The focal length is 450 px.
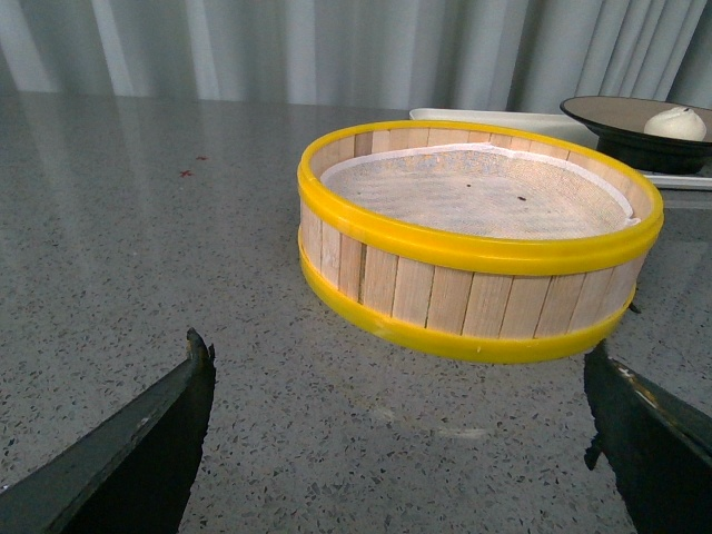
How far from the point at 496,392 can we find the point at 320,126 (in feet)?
1.637

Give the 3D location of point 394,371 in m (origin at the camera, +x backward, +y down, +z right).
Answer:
(-0.213, 0.047, 0.019)

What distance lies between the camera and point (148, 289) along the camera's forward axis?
259 millimetres

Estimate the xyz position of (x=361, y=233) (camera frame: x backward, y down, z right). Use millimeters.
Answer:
(-208, -19, 2)

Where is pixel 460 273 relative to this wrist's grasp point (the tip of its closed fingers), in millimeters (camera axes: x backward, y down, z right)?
(-94, -22, 37)

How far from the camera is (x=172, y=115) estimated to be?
2.070 ft

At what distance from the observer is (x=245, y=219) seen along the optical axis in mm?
343

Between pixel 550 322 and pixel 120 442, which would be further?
pixel 550 322

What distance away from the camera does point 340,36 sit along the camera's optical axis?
26.95 inches

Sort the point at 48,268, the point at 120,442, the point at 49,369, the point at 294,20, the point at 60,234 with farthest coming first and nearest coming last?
the point at 294,20 > the point at 60,234 > the point at 48,268 > the point at 49,369 > the point at 120,442

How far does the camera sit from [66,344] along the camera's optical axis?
0.216 meters

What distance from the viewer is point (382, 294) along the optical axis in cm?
21.9

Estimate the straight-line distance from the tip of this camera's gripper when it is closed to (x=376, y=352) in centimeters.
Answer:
12.2

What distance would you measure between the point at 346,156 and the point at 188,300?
0.160 m

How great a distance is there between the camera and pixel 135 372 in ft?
0.665

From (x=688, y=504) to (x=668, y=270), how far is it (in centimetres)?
29.3

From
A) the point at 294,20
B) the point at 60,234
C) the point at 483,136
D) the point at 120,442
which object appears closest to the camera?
the point at 120,442

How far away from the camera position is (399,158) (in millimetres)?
364

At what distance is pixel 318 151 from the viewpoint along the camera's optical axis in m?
0.293

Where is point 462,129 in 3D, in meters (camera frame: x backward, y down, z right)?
(-0.366, -0.119, 0.088)

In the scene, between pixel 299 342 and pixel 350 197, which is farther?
pixel 350 197

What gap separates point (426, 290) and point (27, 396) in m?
0.180

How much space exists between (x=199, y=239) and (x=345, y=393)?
6.86 inches

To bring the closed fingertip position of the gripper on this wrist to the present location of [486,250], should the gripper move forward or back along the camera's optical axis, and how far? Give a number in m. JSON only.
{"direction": "forward", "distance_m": 0.086}

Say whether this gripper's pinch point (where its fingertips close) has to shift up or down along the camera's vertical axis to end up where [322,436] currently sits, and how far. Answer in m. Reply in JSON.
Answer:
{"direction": "down", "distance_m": 0.044}

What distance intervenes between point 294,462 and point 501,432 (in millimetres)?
86
